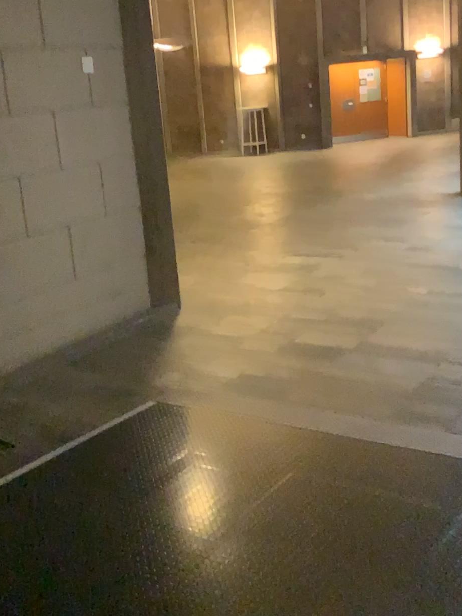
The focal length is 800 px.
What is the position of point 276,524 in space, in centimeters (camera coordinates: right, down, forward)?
(18, 83, 311)

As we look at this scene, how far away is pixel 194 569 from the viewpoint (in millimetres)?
2819

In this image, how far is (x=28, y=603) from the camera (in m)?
2.67

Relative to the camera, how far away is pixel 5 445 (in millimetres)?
4097

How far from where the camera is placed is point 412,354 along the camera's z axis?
16.4 feet

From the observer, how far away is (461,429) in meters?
3.92

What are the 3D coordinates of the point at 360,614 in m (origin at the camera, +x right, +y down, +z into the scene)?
(0.40, 0.95, 2.53)

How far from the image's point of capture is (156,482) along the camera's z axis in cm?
352

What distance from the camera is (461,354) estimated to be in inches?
194

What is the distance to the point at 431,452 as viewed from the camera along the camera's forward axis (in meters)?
3.70

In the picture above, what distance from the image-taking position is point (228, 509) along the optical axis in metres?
3.24

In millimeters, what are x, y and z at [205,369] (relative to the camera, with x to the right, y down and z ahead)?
(-158, 384, 5000)
